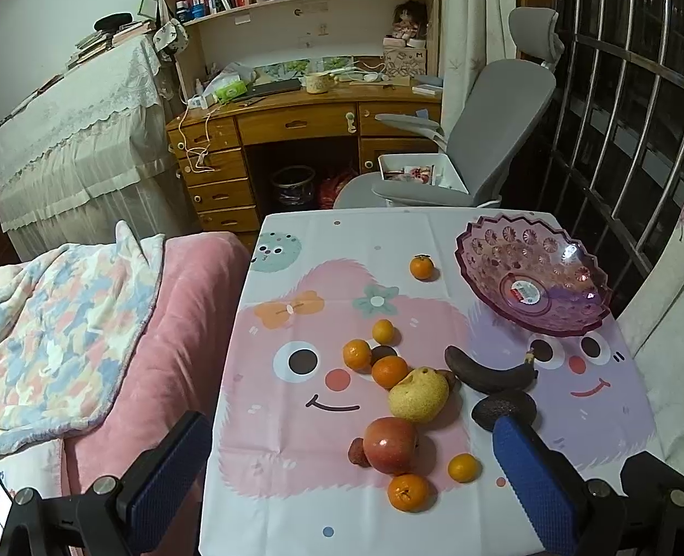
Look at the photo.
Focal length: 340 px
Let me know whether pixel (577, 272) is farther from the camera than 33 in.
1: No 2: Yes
1: No
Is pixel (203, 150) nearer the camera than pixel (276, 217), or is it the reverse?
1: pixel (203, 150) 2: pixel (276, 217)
2: pixel (276, 217)
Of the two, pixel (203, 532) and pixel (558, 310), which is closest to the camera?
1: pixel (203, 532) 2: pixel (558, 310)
1: pixel (203, 532)
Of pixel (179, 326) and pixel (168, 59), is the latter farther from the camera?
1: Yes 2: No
1: Yes
